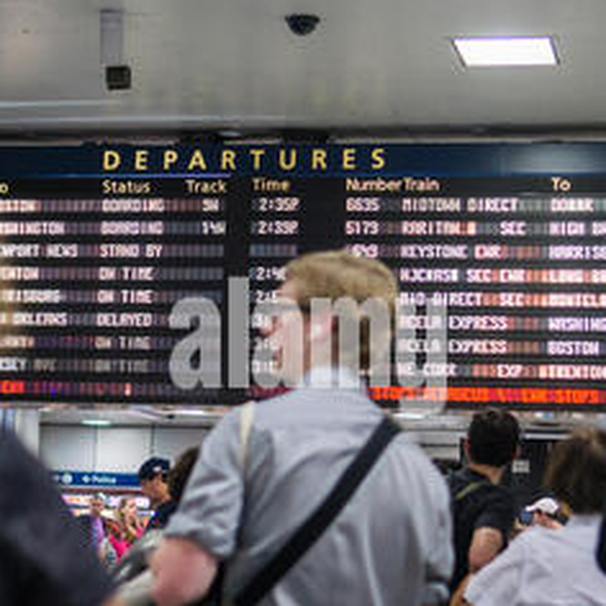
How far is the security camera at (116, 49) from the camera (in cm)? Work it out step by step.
Edges: (108, 8), (119, 91)
Actual size ~ 34.5 cm
Apparent size = sqrt((119 - 108)**2 + (91 - 8)**2) = 84 px
Focal length ~ 1240 px
Distance = focal length * actual size / apparent size = 1240 * 34.5 / 84 = 509.3 cm
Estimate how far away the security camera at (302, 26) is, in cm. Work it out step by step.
Edges: (284, 21), (320, 21)
Actual size ~ 14.7 cm
Apparent size = 320 - 284 = 36 px
Distance = focal length * actual size / apparent size = 1240 * 14.7 / 36 = 506.3 cm
